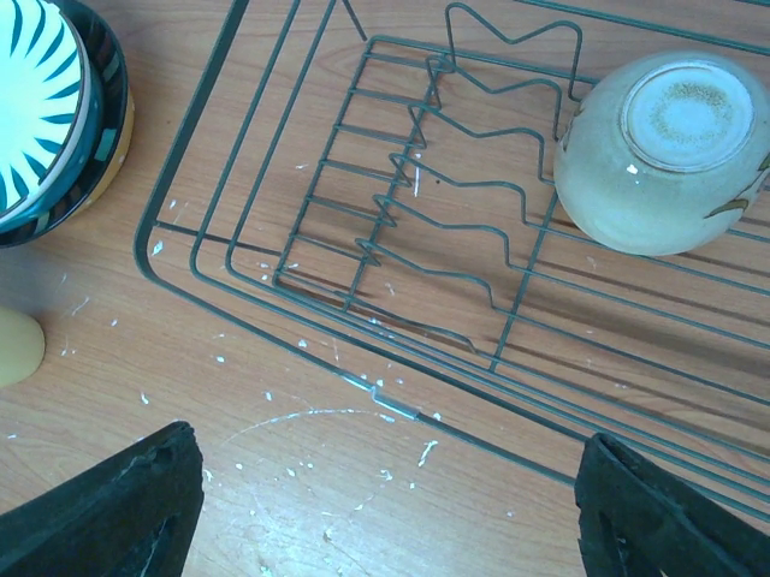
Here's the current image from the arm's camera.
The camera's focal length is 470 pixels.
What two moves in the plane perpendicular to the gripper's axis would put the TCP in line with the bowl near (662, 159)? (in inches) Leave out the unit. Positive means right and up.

[+5.2, +0.9]

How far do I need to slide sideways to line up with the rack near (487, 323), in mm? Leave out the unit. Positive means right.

+65

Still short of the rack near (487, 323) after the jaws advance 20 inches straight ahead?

nope

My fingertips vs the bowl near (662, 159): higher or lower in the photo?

lower

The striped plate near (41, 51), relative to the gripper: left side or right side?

left

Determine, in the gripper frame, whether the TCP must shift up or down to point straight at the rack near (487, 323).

down

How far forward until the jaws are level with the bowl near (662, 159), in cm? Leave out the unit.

16.2

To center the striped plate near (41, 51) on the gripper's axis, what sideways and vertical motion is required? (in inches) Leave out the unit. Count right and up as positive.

[-10.9, +2.6]

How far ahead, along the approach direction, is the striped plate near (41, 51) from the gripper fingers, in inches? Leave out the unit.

13.4

